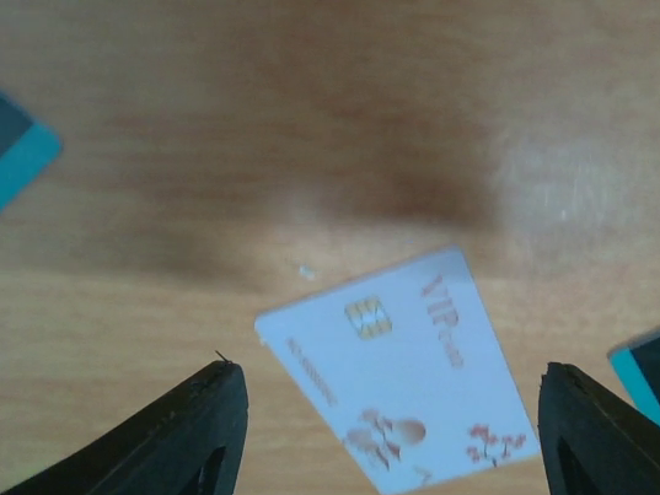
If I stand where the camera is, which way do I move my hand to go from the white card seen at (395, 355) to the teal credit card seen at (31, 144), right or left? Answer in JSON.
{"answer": "left"}

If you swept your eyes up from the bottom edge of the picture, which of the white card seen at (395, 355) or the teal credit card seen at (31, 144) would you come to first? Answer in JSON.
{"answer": "the white card"}

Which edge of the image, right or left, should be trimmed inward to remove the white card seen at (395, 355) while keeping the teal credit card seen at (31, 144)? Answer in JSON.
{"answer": "right"}

